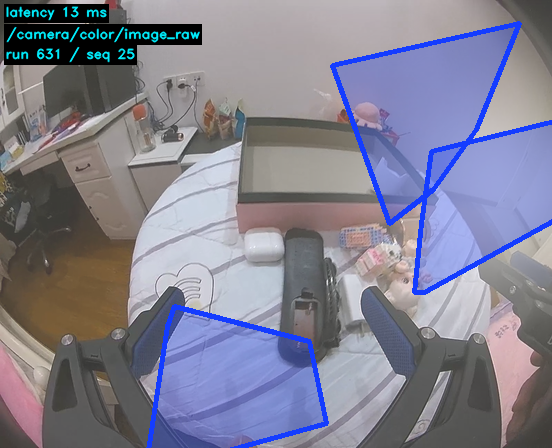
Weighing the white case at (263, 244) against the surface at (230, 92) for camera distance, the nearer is the white case at (263, 244).
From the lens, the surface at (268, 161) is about 14.1in away.
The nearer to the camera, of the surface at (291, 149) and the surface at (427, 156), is the surface at (291, 149).
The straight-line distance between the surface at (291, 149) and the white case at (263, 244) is 9.6in.
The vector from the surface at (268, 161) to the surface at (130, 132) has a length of 37.3in.
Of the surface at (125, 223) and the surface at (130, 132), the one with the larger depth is the surface at (125, 223).
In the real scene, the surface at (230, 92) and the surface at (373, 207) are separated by 43.6in, point to point.
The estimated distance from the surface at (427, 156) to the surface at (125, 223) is 84.3in.
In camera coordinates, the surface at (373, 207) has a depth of 9.4in.
